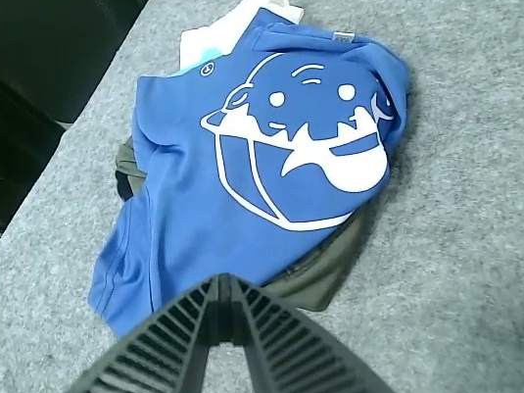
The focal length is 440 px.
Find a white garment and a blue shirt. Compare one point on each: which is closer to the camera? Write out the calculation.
White garment: pixel (220, 37), depth ≈ 36.9 cm
Blue shirt: pixel (262, 145), depth ≈ 26.6 cm
Comparison: 26.6 < 36.9
Answer: blue shirt
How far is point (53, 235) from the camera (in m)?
0.418
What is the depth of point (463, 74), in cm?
29.6
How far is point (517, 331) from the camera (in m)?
0.213
